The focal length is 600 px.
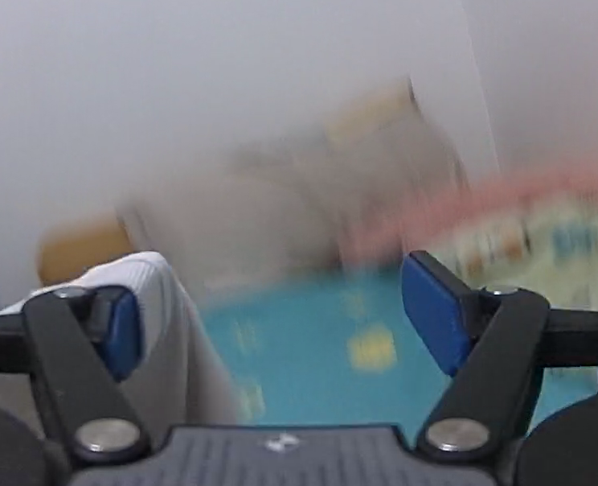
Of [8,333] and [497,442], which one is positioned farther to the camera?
[8,333]

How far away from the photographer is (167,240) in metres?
1.122

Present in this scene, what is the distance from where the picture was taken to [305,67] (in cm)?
124.8

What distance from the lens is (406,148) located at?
1161mm

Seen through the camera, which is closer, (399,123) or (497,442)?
(497,442)

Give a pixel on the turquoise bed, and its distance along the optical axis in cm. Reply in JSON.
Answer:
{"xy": [340, 331], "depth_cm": 89.0}

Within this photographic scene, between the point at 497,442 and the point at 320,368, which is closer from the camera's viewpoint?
the point at 497,442

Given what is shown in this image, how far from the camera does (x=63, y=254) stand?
1.211 meters

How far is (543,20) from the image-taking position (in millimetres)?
983

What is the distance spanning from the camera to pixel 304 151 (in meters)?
1.169

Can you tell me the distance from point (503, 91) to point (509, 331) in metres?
1.235

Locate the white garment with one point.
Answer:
(170, 331)

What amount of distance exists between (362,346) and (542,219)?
0.297 metres

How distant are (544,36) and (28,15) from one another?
1100mm

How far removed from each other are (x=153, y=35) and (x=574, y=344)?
1266 mm

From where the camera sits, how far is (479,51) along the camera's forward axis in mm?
1244

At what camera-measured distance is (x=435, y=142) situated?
3.880ft

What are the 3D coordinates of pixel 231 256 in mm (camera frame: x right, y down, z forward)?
(-123, 25, 1093)

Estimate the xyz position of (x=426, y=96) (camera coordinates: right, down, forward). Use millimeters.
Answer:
(284, -319, 1279)
